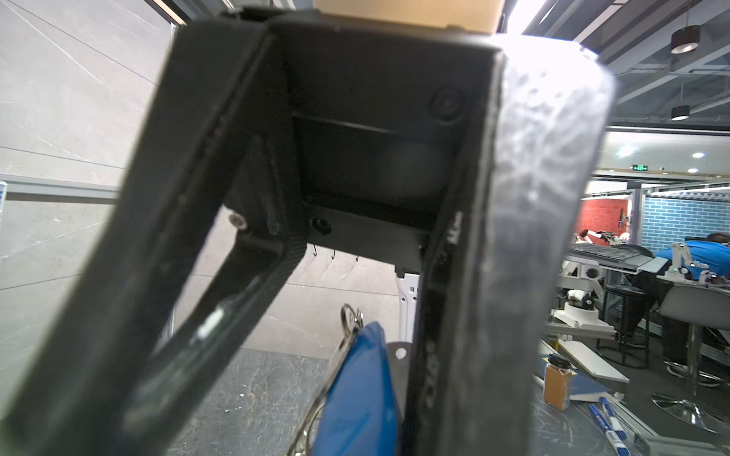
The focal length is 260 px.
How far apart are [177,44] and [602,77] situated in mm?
74

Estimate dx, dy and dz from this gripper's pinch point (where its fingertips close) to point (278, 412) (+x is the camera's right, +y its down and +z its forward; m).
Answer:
(-0.184, 0.339, 0.448)

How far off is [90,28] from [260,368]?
895 millimetres

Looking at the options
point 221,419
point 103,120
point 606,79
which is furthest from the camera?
point 103,120

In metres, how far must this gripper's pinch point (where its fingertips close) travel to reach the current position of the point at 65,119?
0.865

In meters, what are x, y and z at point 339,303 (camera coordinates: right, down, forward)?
(-0.079, 0.258, 0.811)

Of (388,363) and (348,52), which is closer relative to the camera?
(348,52)

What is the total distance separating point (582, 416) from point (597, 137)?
84.2 cm

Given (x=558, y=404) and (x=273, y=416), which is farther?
(x=558, y=404)

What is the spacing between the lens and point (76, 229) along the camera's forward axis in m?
0.605

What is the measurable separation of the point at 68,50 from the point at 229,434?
84.5 centimetres

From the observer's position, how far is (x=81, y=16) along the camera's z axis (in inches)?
23.33

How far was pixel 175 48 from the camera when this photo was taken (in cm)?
4.6

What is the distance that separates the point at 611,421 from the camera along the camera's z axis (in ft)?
1.823

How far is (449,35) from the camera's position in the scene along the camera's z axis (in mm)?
50

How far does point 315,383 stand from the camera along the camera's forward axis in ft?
2.104

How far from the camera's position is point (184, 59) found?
4.6cm

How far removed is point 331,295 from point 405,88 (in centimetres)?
81.0

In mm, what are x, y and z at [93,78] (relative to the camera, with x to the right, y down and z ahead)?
(-664, -313, 621)

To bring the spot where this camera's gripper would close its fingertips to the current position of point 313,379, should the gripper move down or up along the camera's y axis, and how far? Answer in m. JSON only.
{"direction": "down", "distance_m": 0.343}

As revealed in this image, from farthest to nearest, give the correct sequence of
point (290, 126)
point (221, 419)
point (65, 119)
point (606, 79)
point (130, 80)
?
point (130, 80) → point (65, 119) → point (221, 419) → point (290, 126) → point (606, 79)

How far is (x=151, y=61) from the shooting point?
767 millimetres

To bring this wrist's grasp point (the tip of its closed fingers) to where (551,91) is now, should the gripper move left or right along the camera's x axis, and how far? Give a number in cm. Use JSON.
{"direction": "right", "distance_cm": 3.1}

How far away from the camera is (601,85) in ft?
0.134

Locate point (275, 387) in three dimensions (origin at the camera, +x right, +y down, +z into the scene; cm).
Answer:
(-21.5, 38.8, 61.5)

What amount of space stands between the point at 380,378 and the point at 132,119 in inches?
38.35
